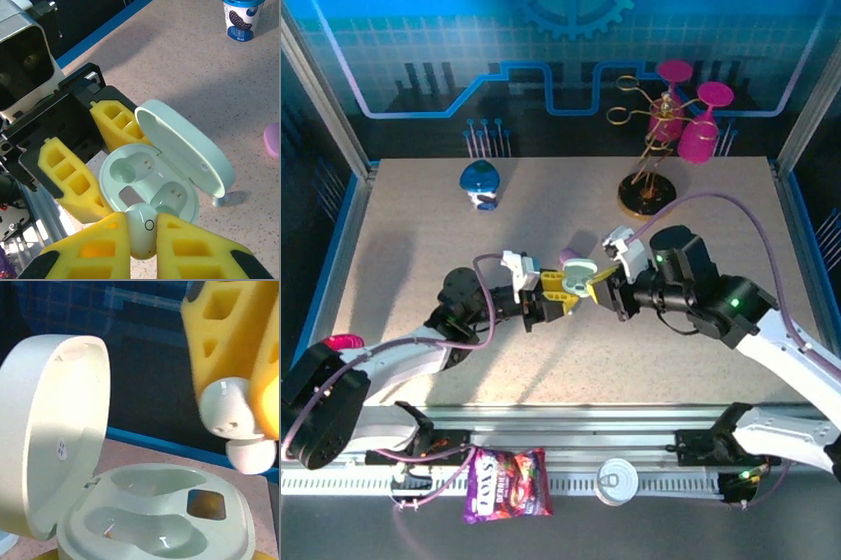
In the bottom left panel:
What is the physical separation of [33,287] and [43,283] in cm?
2.1

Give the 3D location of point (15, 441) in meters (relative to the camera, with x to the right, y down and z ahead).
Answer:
(-0.019, 0.003, 0.061)

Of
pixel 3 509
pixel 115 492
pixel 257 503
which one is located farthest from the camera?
pixel 257 503

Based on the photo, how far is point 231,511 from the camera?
8.3 centimetres

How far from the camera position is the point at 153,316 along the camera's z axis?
0.680m

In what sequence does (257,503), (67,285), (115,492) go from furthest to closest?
1. (67,285)
2. (257,503)
3. (115,492)

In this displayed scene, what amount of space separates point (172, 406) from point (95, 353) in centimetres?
63.4

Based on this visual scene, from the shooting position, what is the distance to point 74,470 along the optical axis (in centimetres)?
10.4

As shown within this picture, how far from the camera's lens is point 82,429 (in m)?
0.107

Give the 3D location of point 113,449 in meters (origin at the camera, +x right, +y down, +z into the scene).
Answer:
(-0.044, 0.047, 0.671)

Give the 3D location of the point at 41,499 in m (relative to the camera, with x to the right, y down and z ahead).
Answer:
(-0.021, 0.017, 0.086)

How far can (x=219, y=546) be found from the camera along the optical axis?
0.071 metres

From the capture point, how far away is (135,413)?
74.9cm

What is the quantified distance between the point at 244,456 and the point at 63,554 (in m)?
0.051

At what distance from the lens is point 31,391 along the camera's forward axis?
0.210 ft

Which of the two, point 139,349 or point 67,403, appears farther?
point 139,349

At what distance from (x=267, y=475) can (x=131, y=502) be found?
2.193 ft

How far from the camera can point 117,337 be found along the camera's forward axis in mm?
706

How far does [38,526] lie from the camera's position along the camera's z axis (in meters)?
0.079

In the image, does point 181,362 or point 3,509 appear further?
point 181,362

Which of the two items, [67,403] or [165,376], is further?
[165,376]

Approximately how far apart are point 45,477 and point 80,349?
1.15 inches
